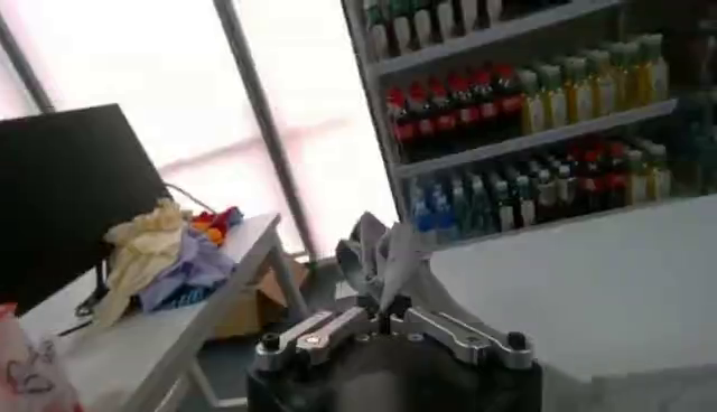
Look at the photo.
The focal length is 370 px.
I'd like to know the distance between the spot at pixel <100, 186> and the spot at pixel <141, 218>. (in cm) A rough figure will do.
13
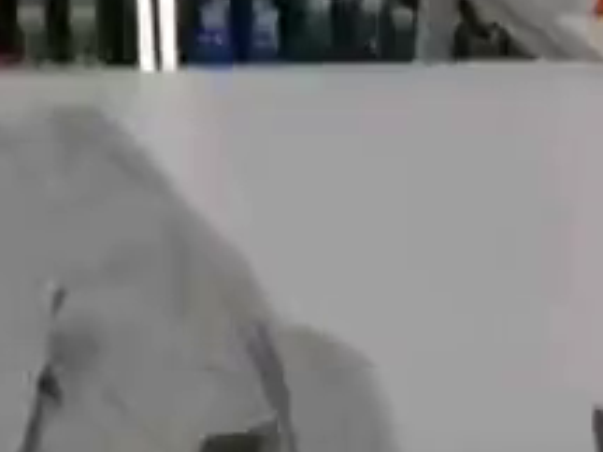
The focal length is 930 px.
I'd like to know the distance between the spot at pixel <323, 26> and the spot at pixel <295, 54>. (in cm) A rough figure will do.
6
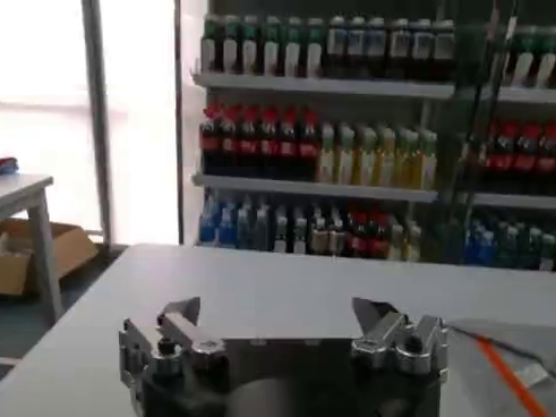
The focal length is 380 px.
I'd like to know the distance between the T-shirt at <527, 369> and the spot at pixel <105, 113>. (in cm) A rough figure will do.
205
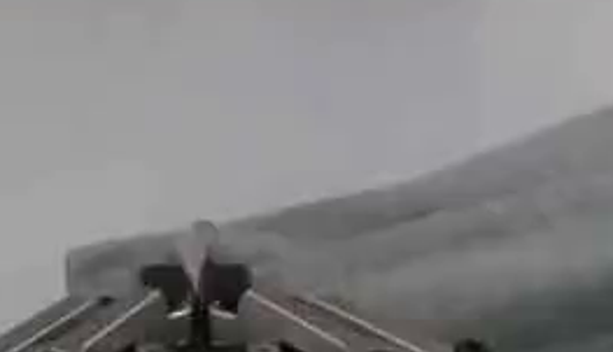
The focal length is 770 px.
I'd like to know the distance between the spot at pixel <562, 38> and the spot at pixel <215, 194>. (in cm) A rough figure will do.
21
